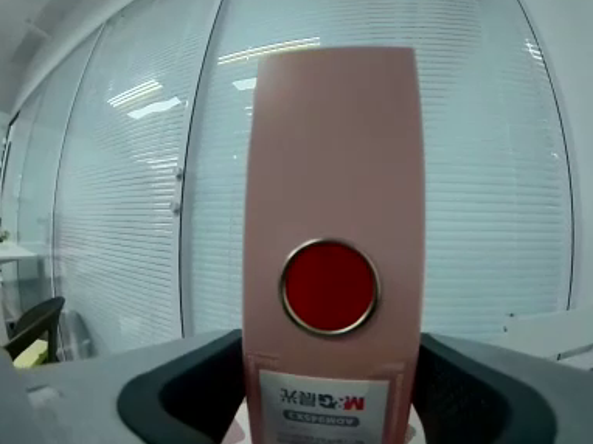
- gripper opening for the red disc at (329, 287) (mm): 28
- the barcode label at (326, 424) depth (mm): 64
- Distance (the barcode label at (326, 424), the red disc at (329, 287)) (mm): 49
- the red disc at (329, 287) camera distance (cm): 6.4
